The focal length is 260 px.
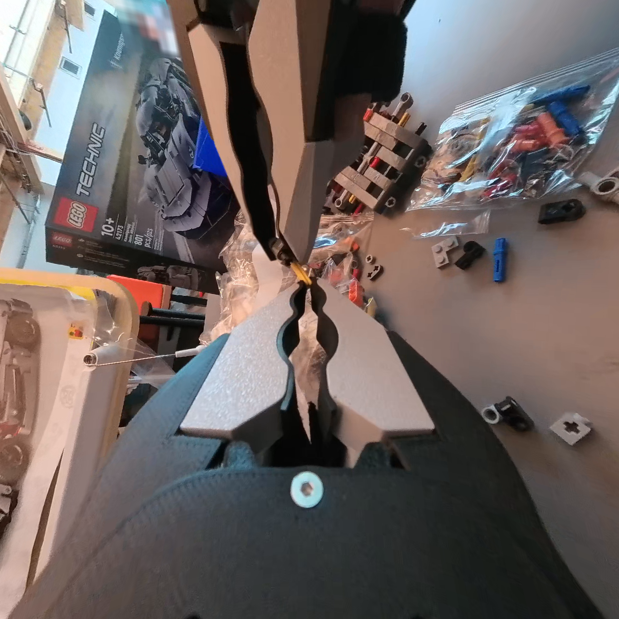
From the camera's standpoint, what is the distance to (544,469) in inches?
4.59

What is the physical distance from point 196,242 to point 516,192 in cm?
44.8

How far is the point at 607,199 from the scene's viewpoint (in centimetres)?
11.1

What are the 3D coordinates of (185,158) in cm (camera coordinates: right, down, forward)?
(-22.1, -26.9, 46.4)

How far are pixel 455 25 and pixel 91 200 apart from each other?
0.462 meters

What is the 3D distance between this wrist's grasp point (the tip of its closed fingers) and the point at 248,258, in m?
0.183

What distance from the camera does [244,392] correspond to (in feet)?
0.238

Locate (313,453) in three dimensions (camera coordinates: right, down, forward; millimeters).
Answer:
(4, 118, 213)

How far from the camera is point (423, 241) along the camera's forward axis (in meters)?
0.184

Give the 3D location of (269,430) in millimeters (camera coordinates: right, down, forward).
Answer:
(-11, 32, 69)

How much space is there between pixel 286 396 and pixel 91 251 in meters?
0.457

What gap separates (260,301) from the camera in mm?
304

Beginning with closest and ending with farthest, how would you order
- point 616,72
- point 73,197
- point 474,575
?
point 474,575 < point 616,72 < point 73,197

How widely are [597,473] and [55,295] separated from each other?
0.374 metres

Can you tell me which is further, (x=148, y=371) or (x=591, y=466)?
(x=148, y=371)

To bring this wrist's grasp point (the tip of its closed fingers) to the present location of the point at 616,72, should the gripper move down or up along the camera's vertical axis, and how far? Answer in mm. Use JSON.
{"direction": "up", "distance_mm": 93}

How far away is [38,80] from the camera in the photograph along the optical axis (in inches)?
187.94

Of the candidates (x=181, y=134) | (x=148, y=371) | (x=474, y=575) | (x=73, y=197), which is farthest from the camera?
(x=181, y=134)

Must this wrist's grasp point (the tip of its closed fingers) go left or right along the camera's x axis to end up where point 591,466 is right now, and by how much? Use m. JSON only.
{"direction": "right", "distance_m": 0.115}

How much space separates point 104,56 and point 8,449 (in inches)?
21.68

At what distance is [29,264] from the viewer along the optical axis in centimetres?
480.3

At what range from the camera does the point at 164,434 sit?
62 millimetres

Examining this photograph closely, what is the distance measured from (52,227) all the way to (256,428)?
1.481ft

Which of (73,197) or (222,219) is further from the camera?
(222,219)

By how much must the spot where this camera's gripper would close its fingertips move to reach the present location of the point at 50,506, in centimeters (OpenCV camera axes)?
(-21.3, 17.7, 6.2)

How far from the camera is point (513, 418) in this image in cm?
12.3

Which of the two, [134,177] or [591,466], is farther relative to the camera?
[134,177]
